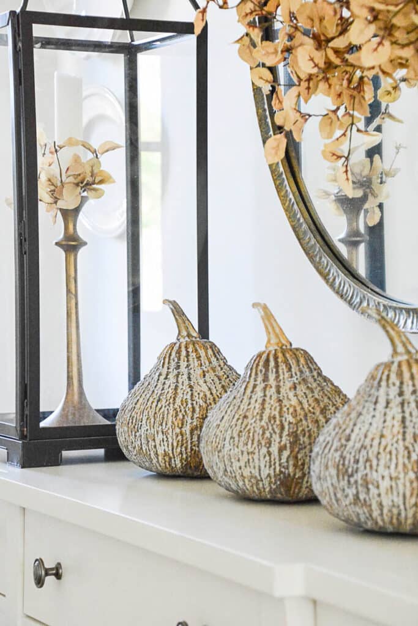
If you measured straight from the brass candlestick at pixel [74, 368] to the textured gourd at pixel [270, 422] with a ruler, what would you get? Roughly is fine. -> Around 40 cm.
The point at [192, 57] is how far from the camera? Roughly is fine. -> Around 176 cm.
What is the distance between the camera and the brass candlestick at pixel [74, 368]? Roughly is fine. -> That's 172 cm.
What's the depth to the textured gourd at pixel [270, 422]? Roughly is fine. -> Roughly 140 cm from the viewpoint.
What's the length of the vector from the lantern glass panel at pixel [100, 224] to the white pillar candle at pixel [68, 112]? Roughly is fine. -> Somewhere around 15 cm.
